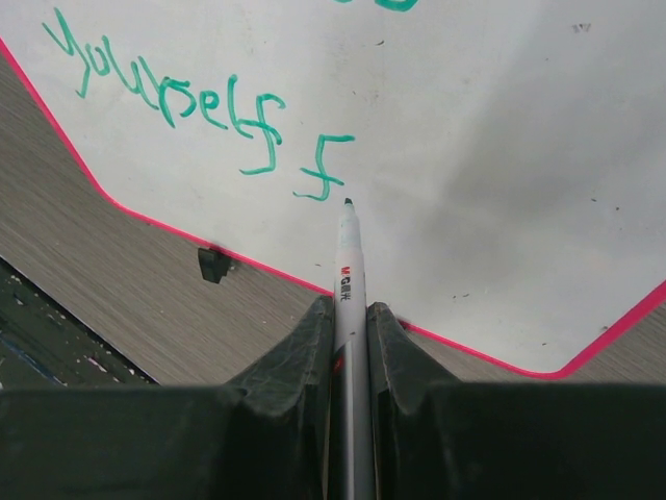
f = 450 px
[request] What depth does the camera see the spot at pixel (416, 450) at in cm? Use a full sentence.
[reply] The camera sees the spot at pixel (416, 450) at a depth of 4.9 centimetres.
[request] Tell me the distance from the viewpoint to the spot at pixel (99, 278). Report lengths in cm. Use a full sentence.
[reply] The camera sees the spot at pixel (99, 278) at a depth of 40.1 centimetres.
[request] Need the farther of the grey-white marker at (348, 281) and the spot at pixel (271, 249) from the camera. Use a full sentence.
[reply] Ranking the grey-white marker at (348, 281) and the spot at pixel (271, 249) by depth, the farther comes out as the spot at pixel (271, 249).
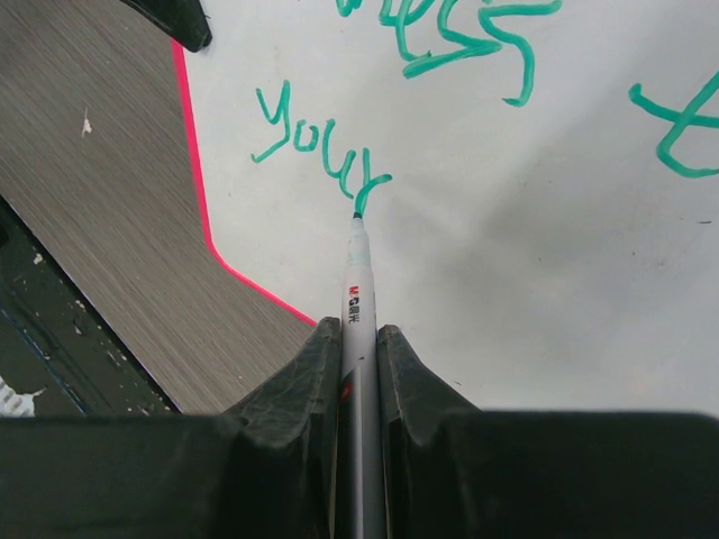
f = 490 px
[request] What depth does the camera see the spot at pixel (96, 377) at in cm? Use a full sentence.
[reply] The camera sees the spot at pixel (96, 377) at a depth of 39.6 centimetres.
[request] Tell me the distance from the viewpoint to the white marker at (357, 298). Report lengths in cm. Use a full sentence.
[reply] The camera sees the white marker at (357, 298) at a depth of 14.3 centimetres.
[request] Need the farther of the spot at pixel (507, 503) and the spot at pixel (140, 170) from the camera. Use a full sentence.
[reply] Ranking the spot at pixel (507, 503) and the spot at pixel (140, 170) by depth, the farther comes out as the spot at pixel (140, 170).
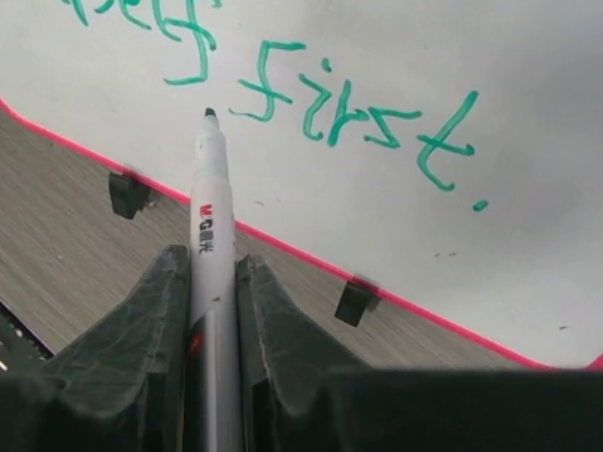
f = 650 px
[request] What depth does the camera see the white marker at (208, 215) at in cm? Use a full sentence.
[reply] The camera sees the white marker at (208, 215) at a depth of 14.6 centimetres.
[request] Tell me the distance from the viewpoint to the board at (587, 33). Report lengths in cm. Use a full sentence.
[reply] The camera sees the board at (587, 33) at a depth of 15.7 centimetres.
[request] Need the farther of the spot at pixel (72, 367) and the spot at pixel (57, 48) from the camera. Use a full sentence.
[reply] Ranking the spot at pixel (72, 367) and the spot at pixel (57, 48) by depth, the farther comes out as the spot at pixel (57, 48).
